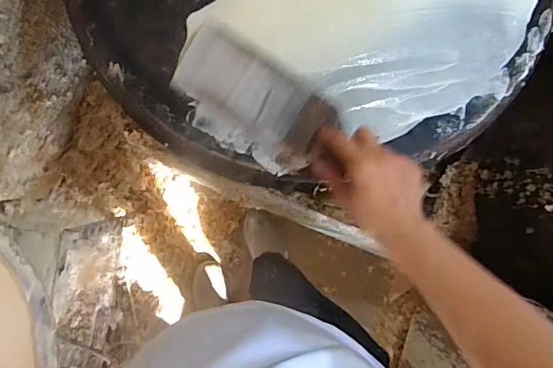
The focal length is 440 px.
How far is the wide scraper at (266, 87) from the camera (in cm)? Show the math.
Edges: (183, 48), (318, 140)
Real size ≈ 18.8 cm
Size in the image = √((318 - 183)² + (140 - 48)²) = 163 px
Distance from the camera = focal length · real size / size in the image = 440 · 18.8 / 163 = 50.7 cm
